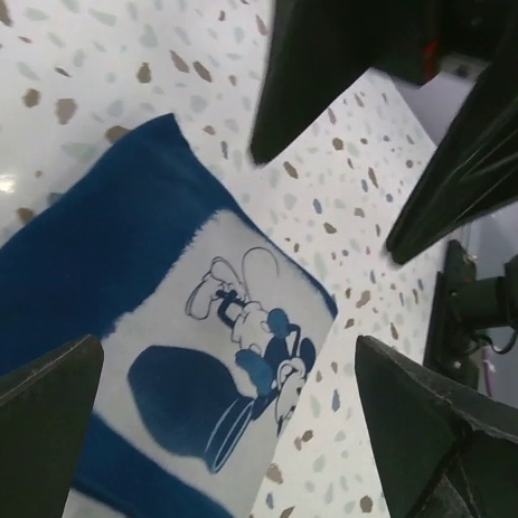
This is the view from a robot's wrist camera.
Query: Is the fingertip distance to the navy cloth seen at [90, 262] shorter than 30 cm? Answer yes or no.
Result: yes
